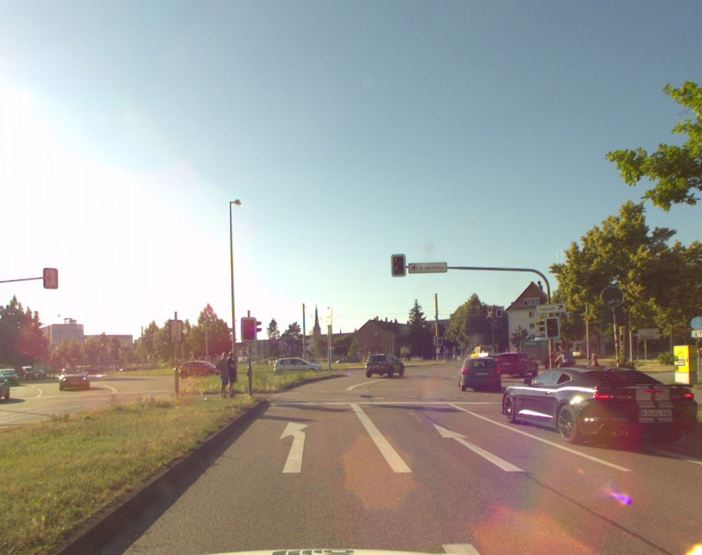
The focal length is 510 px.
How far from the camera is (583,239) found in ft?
119

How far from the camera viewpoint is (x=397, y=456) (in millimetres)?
7573

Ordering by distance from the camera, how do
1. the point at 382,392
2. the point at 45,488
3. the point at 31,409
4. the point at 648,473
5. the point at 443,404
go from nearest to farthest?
the point at 45,488 → the point at 648,473 → the point at 443,404 → the point at 31,409 → the point at 382,392

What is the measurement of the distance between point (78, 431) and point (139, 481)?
185 inches

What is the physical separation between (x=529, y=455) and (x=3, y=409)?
763 inches

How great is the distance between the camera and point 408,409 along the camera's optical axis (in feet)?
46.8

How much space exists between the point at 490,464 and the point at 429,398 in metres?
11.5

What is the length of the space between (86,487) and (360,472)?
334 cm

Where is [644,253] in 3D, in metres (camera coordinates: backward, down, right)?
(-30.48, -1.11, 16.11)

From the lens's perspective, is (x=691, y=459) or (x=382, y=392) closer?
(x=691, y=459)

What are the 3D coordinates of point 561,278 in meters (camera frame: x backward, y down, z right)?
(-34.42, 0.26, 13.29)

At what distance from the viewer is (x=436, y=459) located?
730 cm

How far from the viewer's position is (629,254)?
3196 cm

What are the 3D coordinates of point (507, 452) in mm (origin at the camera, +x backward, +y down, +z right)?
(-7974, 2751, 2446)

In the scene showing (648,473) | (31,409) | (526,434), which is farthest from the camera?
(31,409)

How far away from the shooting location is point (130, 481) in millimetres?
5187

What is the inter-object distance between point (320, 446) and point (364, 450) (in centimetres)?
78

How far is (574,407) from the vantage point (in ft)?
30.0

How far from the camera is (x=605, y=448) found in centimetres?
843

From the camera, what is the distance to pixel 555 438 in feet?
30.9

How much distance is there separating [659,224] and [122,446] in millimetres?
34530

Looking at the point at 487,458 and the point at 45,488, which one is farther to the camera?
the point at 487,458

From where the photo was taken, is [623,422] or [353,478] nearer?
[353,478]
